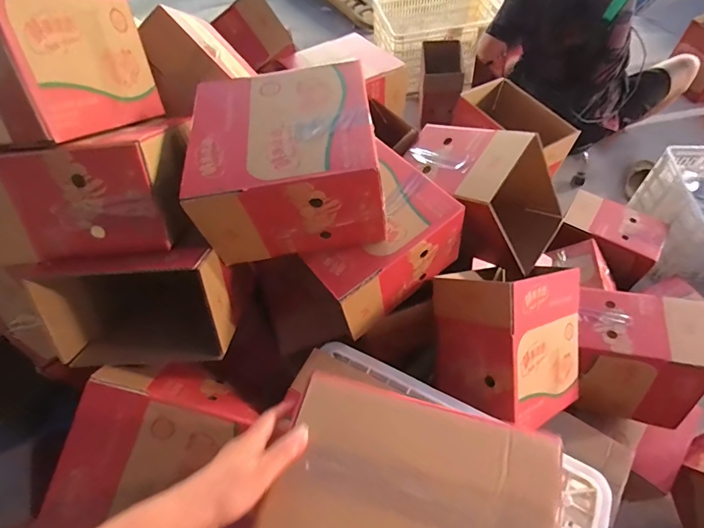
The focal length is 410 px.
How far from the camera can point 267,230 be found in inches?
25.05

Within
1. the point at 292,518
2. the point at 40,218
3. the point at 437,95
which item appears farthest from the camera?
the point at 437,95

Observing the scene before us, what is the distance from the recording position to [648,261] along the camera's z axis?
118.6 centimetres

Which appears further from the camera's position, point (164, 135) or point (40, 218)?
point (164, 135)

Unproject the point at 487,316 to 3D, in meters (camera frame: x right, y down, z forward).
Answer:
(0.244, 0.093, 0.729)

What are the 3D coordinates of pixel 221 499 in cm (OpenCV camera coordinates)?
(-10.8, 19.5, 34.2)

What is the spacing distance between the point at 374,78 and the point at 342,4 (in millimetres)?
1778

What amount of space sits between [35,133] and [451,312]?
0.729 metres

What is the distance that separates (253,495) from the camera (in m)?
0.359

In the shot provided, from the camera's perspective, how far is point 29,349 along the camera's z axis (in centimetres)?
87.0

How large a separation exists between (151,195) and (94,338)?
1.090ft

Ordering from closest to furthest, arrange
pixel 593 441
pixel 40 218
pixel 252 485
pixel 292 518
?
1. pixel 252 485
2. pixel 292 518
3. pixel 40 218
4. pixel 593 441

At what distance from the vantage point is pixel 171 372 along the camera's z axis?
0.721 meters

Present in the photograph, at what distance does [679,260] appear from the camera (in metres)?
1.279

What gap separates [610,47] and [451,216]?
42.00 inches

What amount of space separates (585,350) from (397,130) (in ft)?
2.567

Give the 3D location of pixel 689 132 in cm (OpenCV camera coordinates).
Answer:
(150.2, -58.5, 177.8)

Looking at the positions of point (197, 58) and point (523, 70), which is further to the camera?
point (523, 70)

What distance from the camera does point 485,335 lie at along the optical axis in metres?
0.746

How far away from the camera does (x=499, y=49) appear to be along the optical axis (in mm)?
1440

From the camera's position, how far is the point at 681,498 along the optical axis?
975 mm

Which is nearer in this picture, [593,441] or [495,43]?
[593,441]

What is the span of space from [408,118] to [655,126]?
1.113 m
